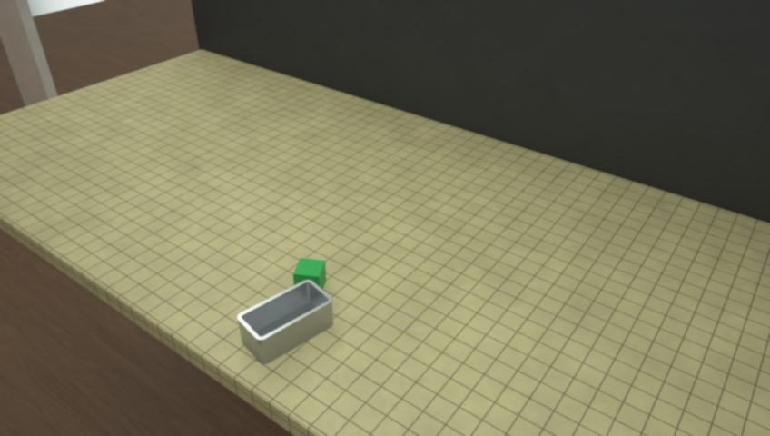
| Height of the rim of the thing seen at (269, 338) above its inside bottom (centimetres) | 3.4 cm |
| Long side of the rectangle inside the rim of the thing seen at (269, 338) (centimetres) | 9.0 cm |
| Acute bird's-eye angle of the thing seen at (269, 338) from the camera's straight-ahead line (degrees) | 49° |
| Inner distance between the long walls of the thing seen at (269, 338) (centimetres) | 4.3 cm |
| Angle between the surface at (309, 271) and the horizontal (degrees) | 2° |
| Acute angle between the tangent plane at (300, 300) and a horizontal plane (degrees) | 90° |
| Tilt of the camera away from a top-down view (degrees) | 56° |
